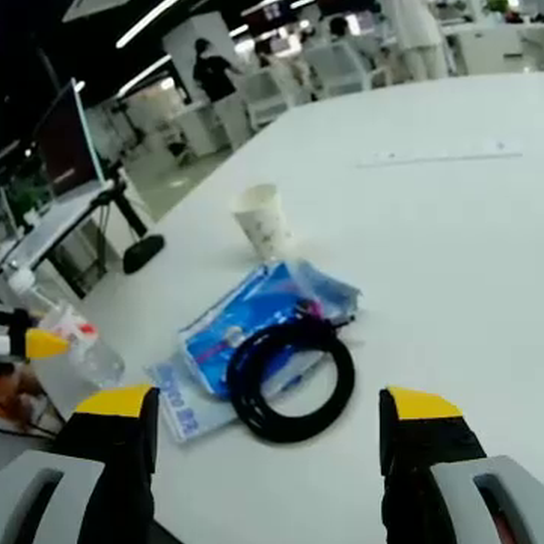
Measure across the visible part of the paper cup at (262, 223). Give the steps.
Actual size: about 5.3 cm
Opposite edges: (243, 230), (284, 216)
Size in the image = sqrt((284 - 243)^2 + (230 - 216)^2) = 43 px
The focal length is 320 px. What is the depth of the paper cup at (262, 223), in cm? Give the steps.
Distance from the camera = focal length * actual size / size in the image = 320 * 5.3 / 43 = 39.4 cm
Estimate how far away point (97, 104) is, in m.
4.31
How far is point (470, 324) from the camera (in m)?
0.22
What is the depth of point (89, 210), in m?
0.56
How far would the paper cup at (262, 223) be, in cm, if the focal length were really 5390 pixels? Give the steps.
Distance from the camera = focal length * actual size / size in the image = 5390 * 5.3 / 43 = 664.3 cm
